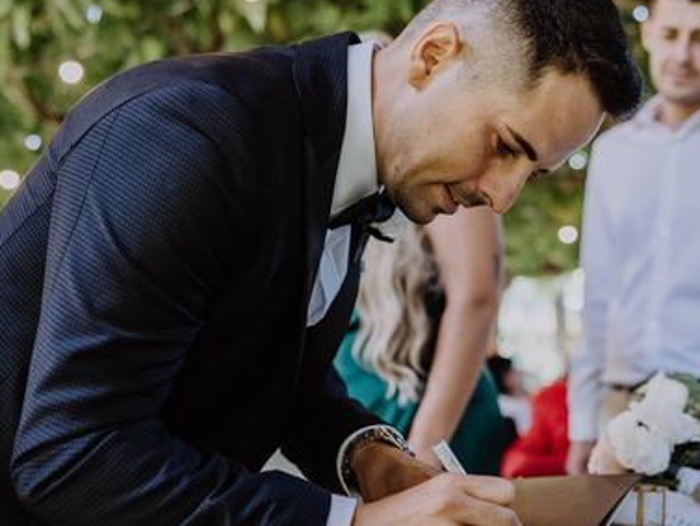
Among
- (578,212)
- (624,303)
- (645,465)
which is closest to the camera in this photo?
(645,465)

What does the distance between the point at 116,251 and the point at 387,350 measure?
1948 mm

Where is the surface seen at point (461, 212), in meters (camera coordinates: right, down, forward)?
(0.26, -0.12, 3.03)

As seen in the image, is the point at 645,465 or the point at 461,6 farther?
the point at 645,465

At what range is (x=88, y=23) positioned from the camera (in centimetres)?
603

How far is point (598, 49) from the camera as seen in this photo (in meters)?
1.49

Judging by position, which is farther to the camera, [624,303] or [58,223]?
[624,303]

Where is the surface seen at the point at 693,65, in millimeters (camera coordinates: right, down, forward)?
(917, -526, 3397)

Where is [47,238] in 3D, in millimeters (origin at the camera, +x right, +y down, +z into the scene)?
(-332, -27, 1425)

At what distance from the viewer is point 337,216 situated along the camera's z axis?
5.11 feet

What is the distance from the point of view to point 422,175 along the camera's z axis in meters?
1.55

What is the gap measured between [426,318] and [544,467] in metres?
0.77

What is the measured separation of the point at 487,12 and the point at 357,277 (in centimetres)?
42

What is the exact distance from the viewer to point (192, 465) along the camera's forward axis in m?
1.29

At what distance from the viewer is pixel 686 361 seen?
329cm

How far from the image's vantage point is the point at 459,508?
1.31 metres

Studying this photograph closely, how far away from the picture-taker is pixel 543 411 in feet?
12.5

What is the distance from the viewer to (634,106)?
5.23ft

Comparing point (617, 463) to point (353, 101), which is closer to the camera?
point (353, 101)

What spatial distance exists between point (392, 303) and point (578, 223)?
5248 mm

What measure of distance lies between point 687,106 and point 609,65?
207 centimetres

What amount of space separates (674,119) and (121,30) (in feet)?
10.5

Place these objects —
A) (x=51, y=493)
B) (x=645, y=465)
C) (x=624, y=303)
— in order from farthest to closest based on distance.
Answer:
(x=624, y=303)
(x=645, y=465)
(x=51, y=493)
